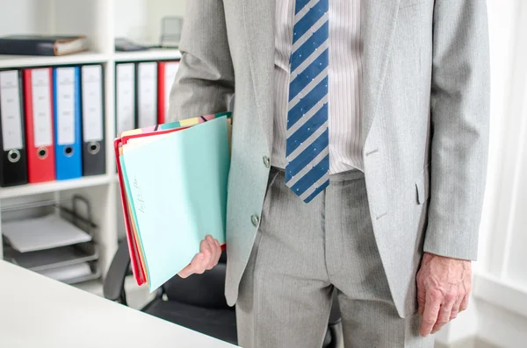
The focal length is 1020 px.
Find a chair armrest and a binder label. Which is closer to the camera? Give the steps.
Chair armrest: at (118, 274), depth: about 252.8 cm
Binder label: at (41, 108), depth: about 281.9 cm
Compare the depths: 252.8 < 281.9
Answer: chair armrest
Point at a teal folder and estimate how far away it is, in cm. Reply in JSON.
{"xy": [178, 194], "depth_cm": 193.2}
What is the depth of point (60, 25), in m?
3.14
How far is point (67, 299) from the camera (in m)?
1.83
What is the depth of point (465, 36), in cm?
183.7
